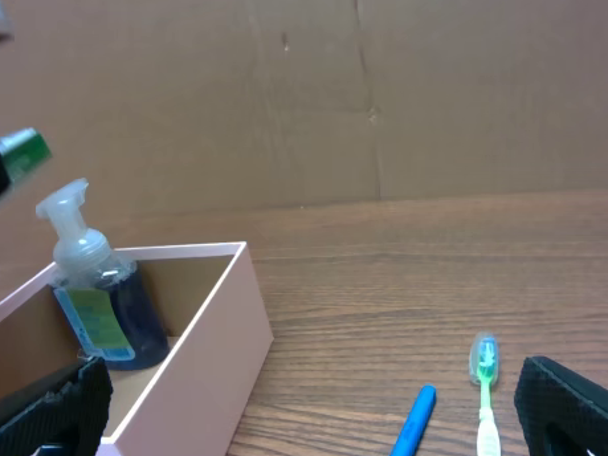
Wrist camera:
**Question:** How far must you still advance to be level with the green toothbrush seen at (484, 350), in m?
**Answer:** 0.175 meters.

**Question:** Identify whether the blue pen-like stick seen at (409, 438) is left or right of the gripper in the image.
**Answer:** Right.

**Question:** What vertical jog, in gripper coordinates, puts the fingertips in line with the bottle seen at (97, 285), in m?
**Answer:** Down by 0.120 meters.

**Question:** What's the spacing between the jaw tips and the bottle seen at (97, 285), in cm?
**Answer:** 31.0 centimeters.

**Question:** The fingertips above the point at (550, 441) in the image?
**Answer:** Yes.

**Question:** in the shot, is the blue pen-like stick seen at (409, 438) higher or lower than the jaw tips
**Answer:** Lower.

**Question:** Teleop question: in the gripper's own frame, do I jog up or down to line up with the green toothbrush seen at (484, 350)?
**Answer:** Down.

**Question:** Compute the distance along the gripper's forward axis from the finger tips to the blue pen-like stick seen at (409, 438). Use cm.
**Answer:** 11.8 centimeters.

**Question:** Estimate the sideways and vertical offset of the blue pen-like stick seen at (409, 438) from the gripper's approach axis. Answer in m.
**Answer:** Right by 0.064 meters and down by 0.163 meters.

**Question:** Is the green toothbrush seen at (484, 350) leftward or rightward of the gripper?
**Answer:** Right.

